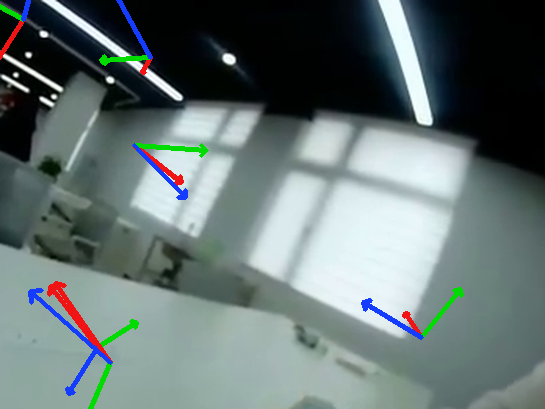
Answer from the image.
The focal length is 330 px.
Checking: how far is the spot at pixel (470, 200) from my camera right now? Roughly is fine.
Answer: Approx. 2.2 metres.
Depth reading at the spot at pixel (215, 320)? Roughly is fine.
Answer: Approx. 1.3 metres.
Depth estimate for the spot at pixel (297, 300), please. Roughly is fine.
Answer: Approx. 2.6 metres.
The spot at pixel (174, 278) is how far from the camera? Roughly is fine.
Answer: Approx. 3.0 metres.
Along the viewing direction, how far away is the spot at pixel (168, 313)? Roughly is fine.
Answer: Approx. 1.1 metres.
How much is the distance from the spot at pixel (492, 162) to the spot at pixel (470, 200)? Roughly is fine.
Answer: Approx. 0.4 metres.
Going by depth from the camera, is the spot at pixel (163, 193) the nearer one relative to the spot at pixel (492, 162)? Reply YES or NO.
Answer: NO.
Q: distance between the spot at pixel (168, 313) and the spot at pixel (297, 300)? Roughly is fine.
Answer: Approx. 1.7 metres.
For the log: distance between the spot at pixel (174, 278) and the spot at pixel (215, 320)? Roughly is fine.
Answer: Approx. 1.8 metres.
